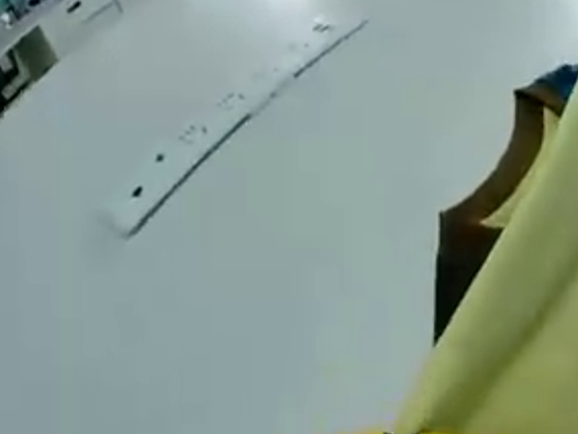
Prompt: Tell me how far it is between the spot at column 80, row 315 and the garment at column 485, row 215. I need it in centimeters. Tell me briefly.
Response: ~24.6 centimeters

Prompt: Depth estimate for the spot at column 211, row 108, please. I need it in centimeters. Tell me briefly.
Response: Roughly 34.9 centimeters.

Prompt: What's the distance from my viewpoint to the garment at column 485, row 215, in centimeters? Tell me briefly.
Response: The depth is 19.2 centimeters.

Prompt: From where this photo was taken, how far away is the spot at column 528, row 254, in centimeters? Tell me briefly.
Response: Maybe 14.7 centimeters.

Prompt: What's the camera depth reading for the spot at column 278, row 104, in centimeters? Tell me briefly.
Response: 32.1 centimeters, roughly.

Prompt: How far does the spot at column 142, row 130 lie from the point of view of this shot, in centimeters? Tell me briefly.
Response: 36.8 centimeters or so.

